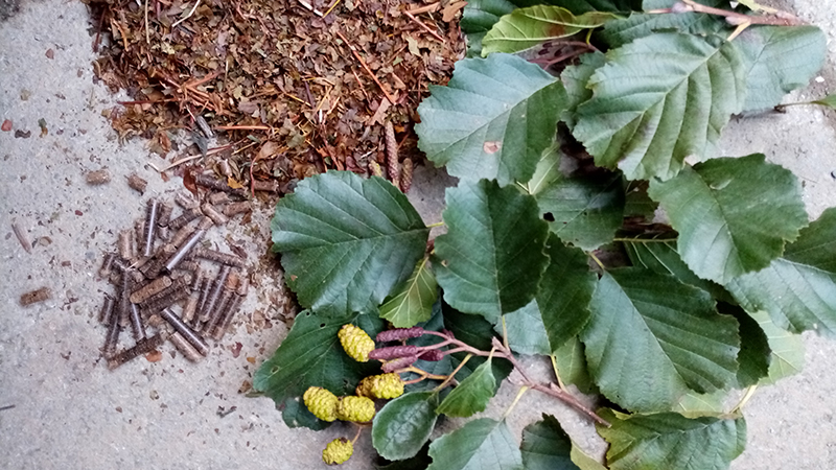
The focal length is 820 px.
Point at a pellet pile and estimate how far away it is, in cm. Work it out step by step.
Pixel: (172, 278)
Edge pixels: (114, 368), (223, 186)
Size in the image = √((223 - 114)² + (368 - 186)²) = 212 px
True size ≈ 10.0 cm
Depth = focal length × true size / size in the image = 820 × 10.0 / 212 = 38.7 cm
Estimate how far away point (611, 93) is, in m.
0.351
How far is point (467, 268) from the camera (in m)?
0.349
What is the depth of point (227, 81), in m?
0.374
